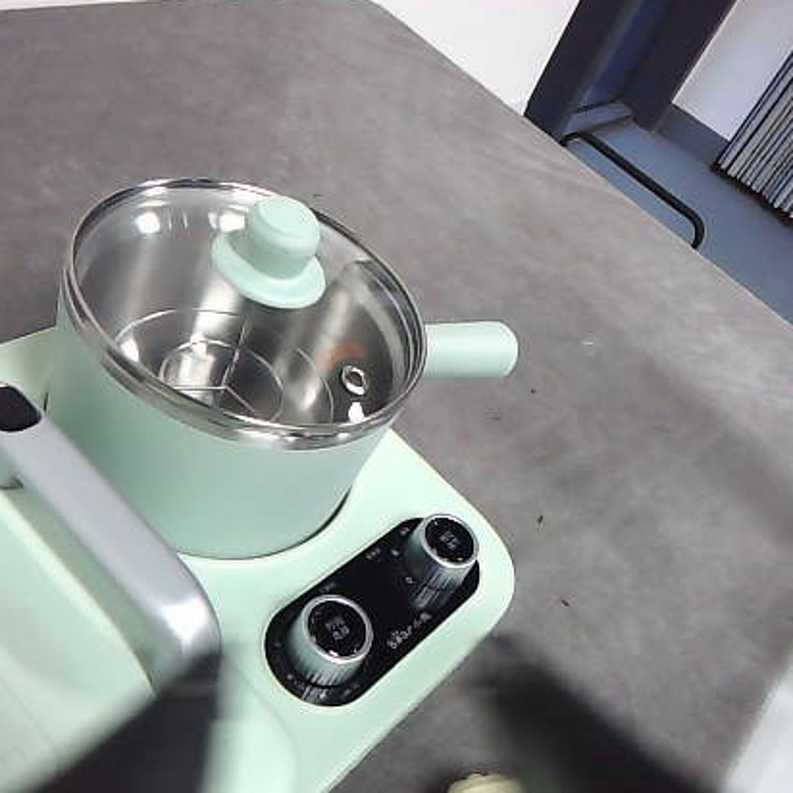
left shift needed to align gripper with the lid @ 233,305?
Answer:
yes
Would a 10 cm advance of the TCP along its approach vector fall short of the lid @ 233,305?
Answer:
yes
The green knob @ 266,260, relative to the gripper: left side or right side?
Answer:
left
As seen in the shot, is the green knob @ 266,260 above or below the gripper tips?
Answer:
above
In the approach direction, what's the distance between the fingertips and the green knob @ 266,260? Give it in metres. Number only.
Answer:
0.250
